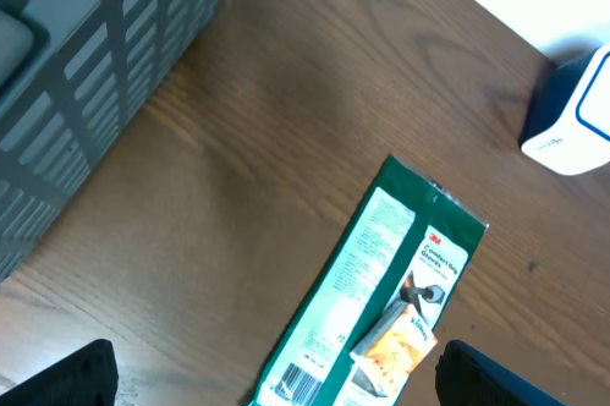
### How far must I translate sideways so my jaws align with the package located at (413, 234)? Measure in inches.
right by 6 inches

### In 3D, how far are the fingertips from the barcode? Measure in inches.
11 inches

### I need the approach-axis distance from the fingertips to the package located at (413, 234). Measure in inches.
12 inches

